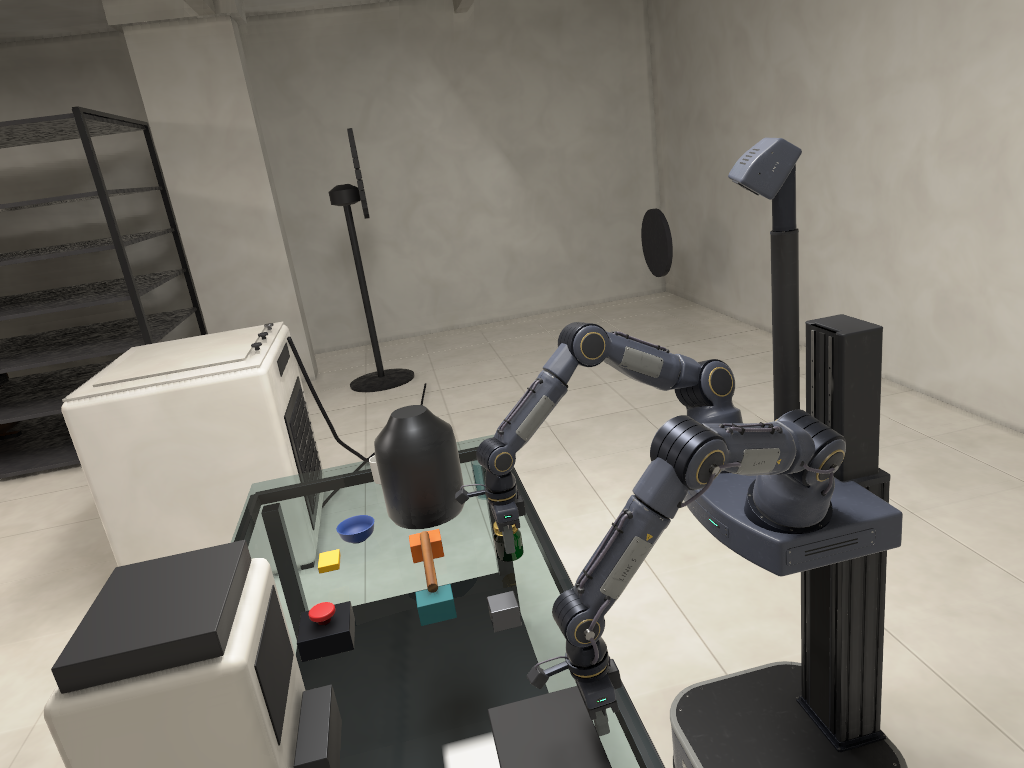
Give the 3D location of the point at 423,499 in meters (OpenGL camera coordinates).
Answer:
(-0.240, -0.313, -1.892)

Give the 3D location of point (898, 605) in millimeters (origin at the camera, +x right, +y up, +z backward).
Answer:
(1396, -800, -2520)

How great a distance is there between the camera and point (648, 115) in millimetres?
7299

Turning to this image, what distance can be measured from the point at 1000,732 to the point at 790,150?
5.933 feet

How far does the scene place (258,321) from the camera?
20.119ft

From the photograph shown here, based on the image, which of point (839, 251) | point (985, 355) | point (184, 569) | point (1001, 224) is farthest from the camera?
point (839, 251)

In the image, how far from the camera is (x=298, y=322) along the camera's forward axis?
6202 mm

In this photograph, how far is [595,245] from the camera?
7586 millimetres

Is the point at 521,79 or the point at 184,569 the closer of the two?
the point at 184,569

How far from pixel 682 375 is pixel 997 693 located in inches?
60.08

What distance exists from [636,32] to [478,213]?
2402mm

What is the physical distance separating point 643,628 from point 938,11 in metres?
3.49

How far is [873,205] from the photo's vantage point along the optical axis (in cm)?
437.2

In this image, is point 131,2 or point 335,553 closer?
point 335,553

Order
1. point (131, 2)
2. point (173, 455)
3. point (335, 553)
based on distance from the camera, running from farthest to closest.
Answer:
point (131, 2) → point (173, 455) → point (335, 553)

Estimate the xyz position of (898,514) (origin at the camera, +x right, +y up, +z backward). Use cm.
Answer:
(74.0, -25.0, -133.6)

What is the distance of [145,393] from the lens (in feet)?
9.62

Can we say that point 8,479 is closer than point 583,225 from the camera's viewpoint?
Yes

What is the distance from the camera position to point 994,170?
11.431 ft

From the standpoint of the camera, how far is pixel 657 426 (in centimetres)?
433.5

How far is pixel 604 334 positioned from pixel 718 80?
529.1 cm

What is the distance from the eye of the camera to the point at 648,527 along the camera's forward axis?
1.05 metres

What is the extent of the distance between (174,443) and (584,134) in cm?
554.2
